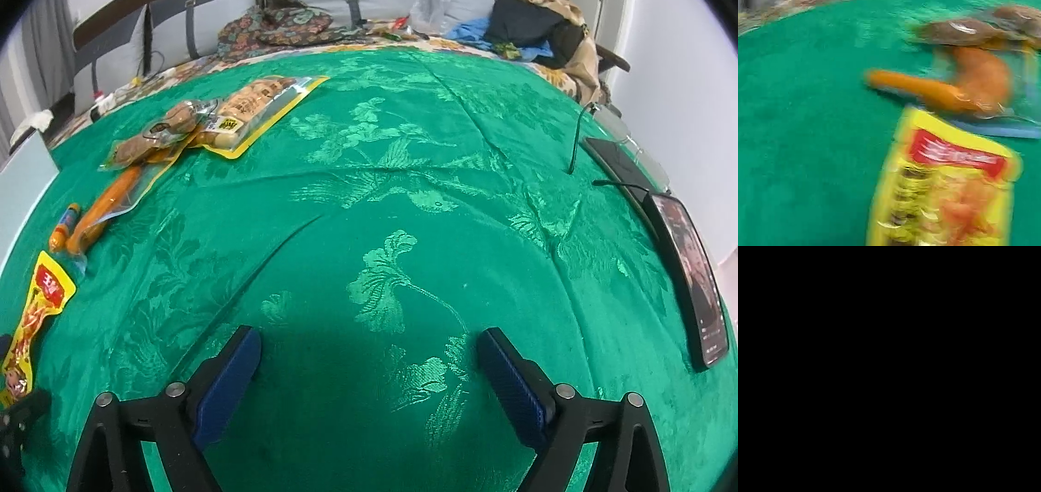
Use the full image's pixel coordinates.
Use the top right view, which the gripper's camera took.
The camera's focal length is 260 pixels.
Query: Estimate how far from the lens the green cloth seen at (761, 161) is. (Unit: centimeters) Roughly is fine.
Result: 18 cm
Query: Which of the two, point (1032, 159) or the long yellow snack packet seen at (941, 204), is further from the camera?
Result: point (1032, 159)
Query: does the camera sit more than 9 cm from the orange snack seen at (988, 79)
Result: yes
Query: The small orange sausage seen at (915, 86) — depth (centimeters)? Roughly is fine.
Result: 18 cm
